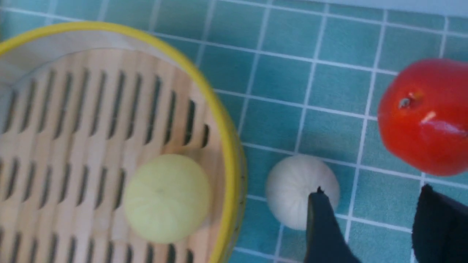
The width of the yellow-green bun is 55 millimeters.
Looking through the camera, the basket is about 252 millimeters away.
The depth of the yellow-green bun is 202 millimeters.
